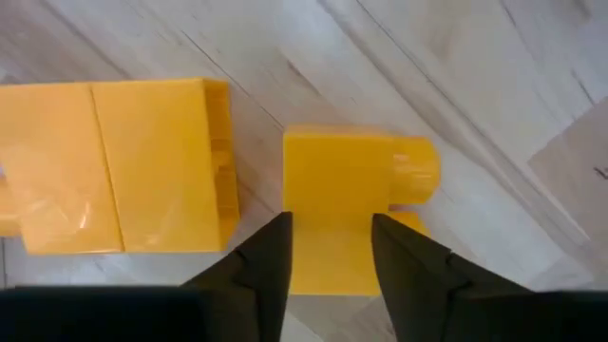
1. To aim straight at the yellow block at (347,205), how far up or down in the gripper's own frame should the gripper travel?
0.6 cm up.
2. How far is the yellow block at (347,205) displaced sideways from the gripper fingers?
0.5 cm to the right.
